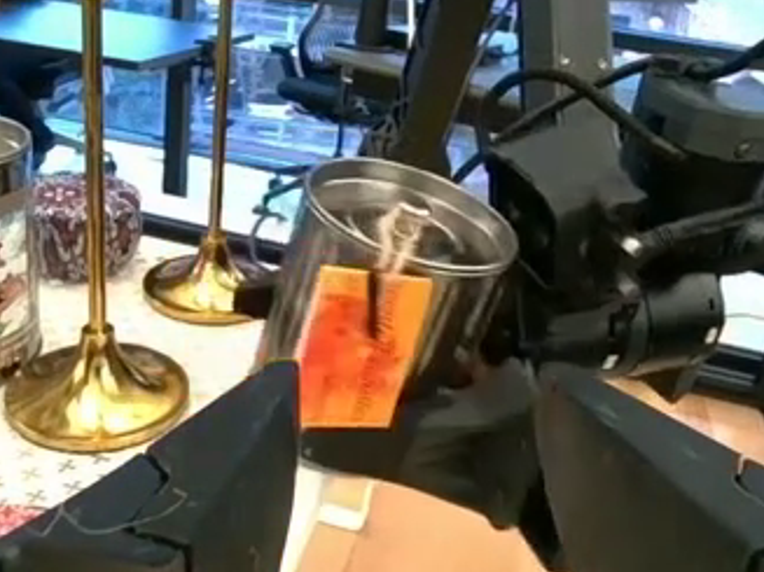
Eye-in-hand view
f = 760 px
Is the gap between the fingertips and the orange label @ (386,311) smaller than 210 mm? (Y/N)
Y

